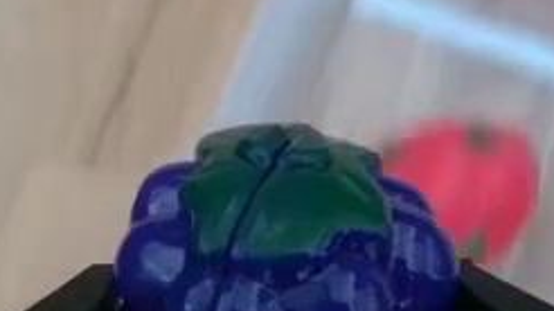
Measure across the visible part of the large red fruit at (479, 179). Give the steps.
True size ≈ 4.2 cm
Edges: (427, 122), (523, 226)
Size in pixels = √((523 − 427)² + (226 − 122)²) = 142 px
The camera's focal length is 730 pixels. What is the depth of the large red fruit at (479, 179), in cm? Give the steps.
Depth = focal length × true size / size in pixels = 730 × 4.2 / 142 = 21.6 cm
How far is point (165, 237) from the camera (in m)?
0.10
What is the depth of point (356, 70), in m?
0.27
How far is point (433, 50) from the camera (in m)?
0.27
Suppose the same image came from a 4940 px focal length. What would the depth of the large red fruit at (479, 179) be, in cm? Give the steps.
Depth = focal length × true size / size in pixels = 4940 × 4.2 / 142 = 146.1 cm
